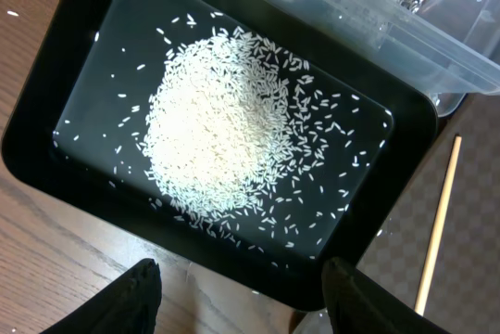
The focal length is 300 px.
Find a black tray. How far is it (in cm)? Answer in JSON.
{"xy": [67, 171], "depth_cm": 24.7}
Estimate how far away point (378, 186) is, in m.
0.252
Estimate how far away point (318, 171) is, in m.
0.260
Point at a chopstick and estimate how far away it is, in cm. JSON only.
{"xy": [447, 185], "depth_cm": 26.9}
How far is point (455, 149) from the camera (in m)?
0.264
